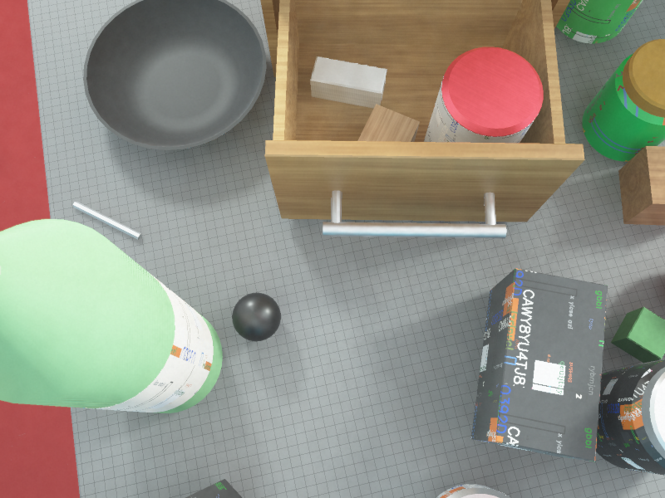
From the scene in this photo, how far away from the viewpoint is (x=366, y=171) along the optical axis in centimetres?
42.8

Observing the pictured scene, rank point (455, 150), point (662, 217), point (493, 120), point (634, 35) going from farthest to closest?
point (634, 35) → point (662, 217) → point (493, 120) → point (455, 150)

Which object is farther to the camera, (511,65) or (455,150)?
(511,65)

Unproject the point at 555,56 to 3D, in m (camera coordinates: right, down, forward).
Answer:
(0.167, -0.145, 0.454)

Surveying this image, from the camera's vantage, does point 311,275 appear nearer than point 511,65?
No

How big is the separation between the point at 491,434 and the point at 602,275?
0.626 feet

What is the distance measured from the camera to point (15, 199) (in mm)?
1490

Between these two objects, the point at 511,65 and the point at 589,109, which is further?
the point at 589,109

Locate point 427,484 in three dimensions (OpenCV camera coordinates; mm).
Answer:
(75, 186, 479)

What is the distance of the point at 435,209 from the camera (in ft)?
1.643

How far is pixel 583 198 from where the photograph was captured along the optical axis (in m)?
0.545

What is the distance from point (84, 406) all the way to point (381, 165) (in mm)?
238

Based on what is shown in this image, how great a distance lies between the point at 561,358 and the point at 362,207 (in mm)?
191

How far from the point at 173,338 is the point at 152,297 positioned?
0.145 ft

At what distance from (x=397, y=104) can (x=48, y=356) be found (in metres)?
0.396

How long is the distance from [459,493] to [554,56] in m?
0.333

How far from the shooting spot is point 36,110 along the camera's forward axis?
155.8 centimetres

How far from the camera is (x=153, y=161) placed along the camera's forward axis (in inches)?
21.97

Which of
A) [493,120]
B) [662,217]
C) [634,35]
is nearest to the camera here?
[493,120]

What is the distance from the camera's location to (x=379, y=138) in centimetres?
50.5

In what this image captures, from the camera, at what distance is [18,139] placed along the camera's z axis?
60.43 inches

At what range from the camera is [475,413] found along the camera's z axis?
0.487m

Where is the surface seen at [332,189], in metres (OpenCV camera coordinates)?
(0.000, -0.045, 0.462)
